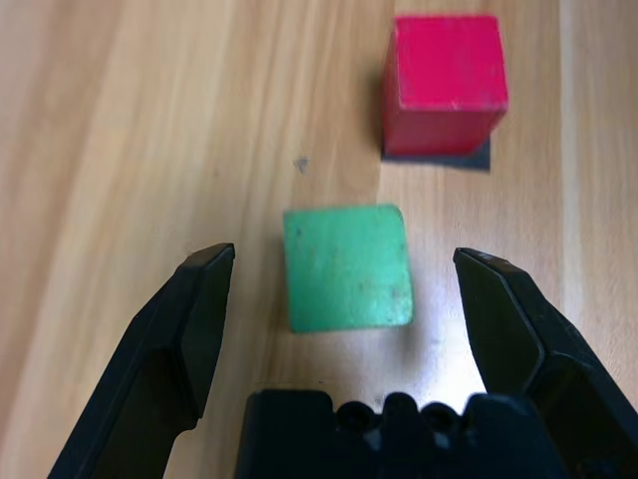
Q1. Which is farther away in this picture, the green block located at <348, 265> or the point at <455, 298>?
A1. the point at <455, 298>

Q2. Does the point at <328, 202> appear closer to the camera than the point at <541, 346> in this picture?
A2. no

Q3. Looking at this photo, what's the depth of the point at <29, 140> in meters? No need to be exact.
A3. 0.18 metres

